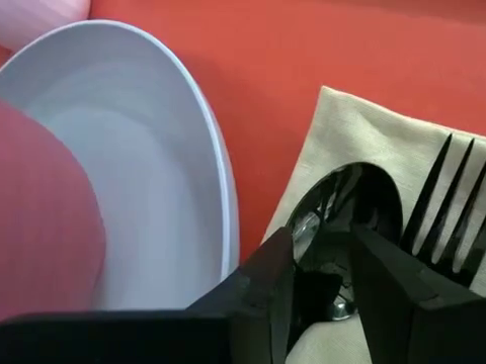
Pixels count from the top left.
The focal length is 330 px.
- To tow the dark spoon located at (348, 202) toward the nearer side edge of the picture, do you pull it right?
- yes
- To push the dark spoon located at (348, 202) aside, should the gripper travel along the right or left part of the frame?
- right
